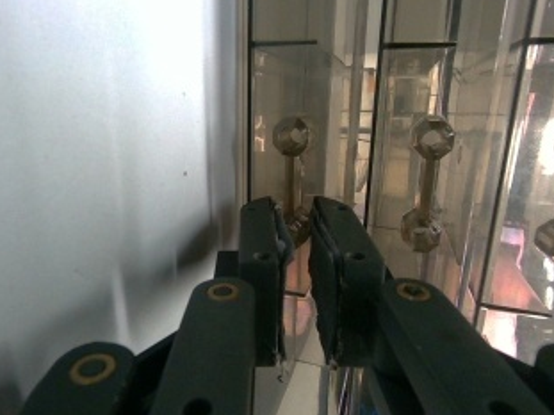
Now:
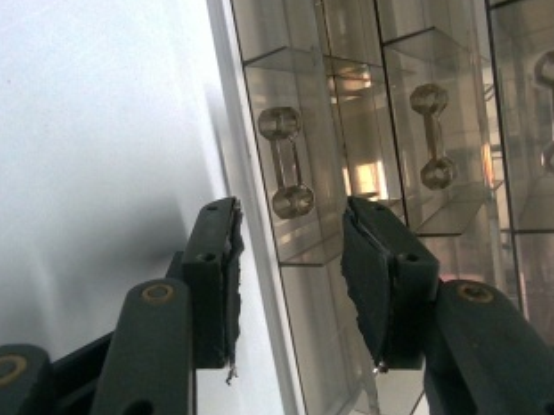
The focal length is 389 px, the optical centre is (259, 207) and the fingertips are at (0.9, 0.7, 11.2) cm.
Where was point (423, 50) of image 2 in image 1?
[437, 69]
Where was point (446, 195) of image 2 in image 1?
[427, 260]
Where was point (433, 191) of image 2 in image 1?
[412, 248]
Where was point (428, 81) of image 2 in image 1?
[436, 114]
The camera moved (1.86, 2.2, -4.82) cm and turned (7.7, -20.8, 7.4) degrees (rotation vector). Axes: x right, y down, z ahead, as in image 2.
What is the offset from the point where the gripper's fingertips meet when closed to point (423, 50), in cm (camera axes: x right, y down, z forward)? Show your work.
Match in image 1: (437, 69)
Lens distortion: small
With the camera's turn undone = (437, 69) rotated by (-7.7, 20.8, -7.4) degrees = (613, 61)
Disparity in x = 613 − 423 = 190 px
Pixels from centre = 613 − 259 = 354 px
Depth = (focal length × move right − pixels from centre × move ahead) / disparity = (389 × 1.86 − 354 × (-4.82)) / 190 = (723.54 − (-1706.28)) / 190 = 2429.82 / 190 = 12.8 cm
Right of the camera = (x − centre x) × depth / focal length = (423 − 259) × 12.8 / 389 = 5.4 cm
Down from the camera = (y − centre y) × depth / focal length = (50 − 207) × 12.8 / 389 = -5.2 cm
From the fingertips = (right, down, depth) − fingertips = (5.4, -5.2, 12.8) − (0.9, 0.7, 11.2) = (4.5, -5.9, 1.6) cm
Between the fingers? no
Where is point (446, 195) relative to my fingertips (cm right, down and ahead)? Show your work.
Match in image 1: (427, 260)
Lens distortion: small
With the camera's turn undone = (427, 260) rotated by (-7.7, 20.8, -7.4) degrees = (658, 298)
Disparity in x = 658 − 446 = 212 px
Pixels from centre = 658 − 259 = 399 px
Depth = (focal length × move right − pixels from centre × move ahead) / disparity = (389 × 1.86 − 399 × (-4.82)) / 212 = (723.54 − (-1923.18)) / 212 = 2646.72 / 212 = 12.5 cm
Right of the camera = (x − centre x) × depth / focal length = (446 − 259) × 12.5 / 389 = 6.0 cm
Down from the camera = (y − centre y) × depth / focal length = (195 − 207) × 12.5 / 389 = -0.4 cm
From the fingertips = (right, down, depth) − fingertips = (6.0, -0.4, 12.5) − (0.9, 0.7, 11.2) = (5.1, -1.1, 1.3) cm
Between the fingers? no
